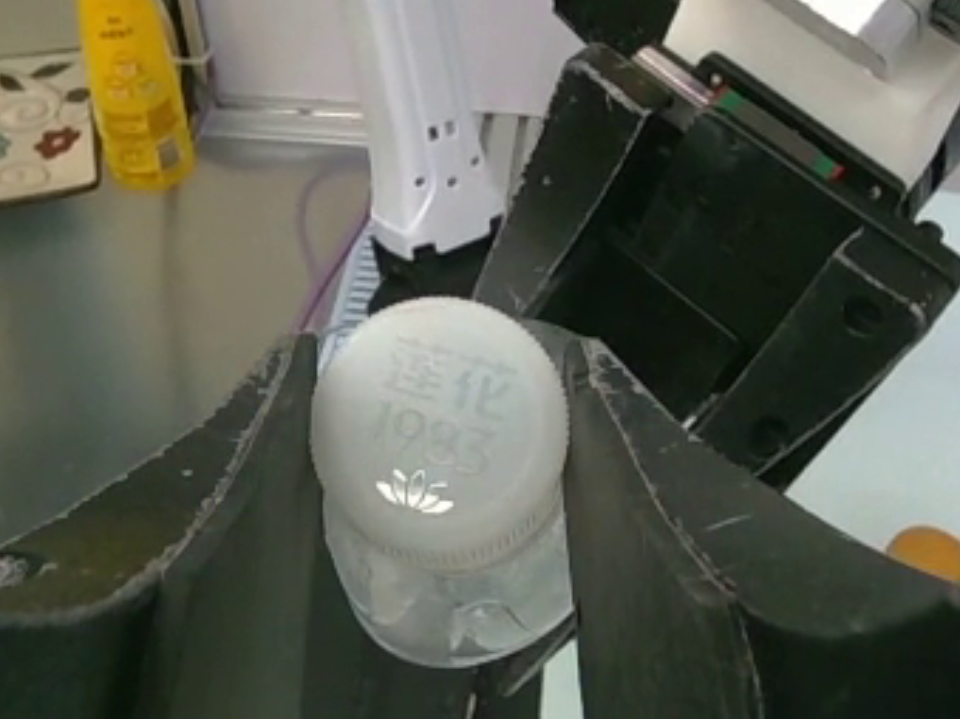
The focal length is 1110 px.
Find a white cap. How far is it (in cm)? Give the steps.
Position in the image: (437, 423)
Endpoints: (440, 298), (440, 570)
Span in the image = 570 − 298 = 272 px
True span ≈ 3.3 cm
Distance = focal length × true span / span in the image = 1110 × 3.3 / 272 = 13.5 cm
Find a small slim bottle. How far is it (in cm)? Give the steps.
Position in the image: (143, 120)
Endpoints: (85, 59), (170, 40)
Span in the image = √((170 − 85)² + (59 − 40)²) = 87 px
True span ≈ 6.3 cm
Distance = focal length × true span / span in the image = 1110 × 6.3 / 87 = 80.4 cm
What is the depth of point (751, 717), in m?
0.052
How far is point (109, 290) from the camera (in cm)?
80.9
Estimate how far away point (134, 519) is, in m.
0.084
